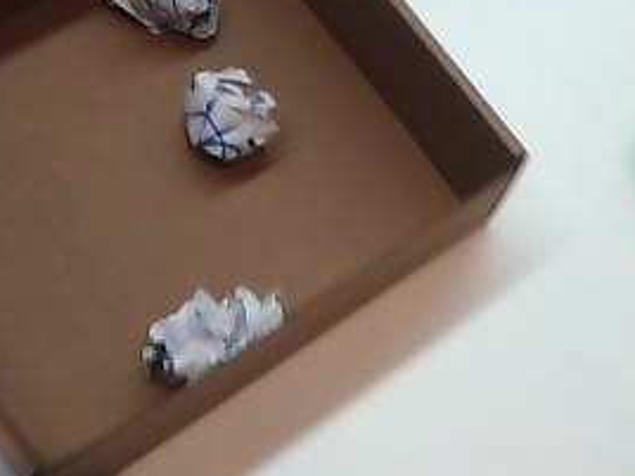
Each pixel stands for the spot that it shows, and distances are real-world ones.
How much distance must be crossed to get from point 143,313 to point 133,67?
0.344ft

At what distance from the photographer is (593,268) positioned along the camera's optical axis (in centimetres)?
44.2

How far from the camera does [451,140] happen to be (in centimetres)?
42.7

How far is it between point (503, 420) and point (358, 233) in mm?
95

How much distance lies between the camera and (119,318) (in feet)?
1.376

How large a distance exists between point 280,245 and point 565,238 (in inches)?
4.70

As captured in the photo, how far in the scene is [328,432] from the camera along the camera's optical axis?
1.347 feet

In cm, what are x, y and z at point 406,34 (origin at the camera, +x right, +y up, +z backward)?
(3.4, 7.7, -41.0)

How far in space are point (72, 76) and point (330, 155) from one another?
0.107 meters

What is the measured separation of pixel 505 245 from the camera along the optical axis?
1.452 ft

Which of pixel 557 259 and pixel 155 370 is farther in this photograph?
pixel 557 259

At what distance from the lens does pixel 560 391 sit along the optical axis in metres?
0.422

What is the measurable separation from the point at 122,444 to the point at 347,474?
0.284 feet

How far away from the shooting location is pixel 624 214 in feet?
1.481

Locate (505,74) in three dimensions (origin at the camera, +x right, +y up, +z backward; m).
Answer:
(0.083, 0.072, -0.471)

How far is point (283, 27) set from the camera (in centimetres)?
46.8

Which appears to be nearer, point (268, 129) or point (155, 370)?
point (155, 370)

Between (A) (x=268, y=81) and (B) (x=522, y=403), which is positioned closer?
(B) (x=522, y=403)

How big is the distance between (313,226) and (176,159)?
0.061 metres

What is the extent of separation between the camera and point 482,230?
44.4 cm

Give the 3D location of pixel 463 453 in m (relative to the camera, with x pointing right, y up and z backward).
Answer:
(0.056, -0.084, -0.411)
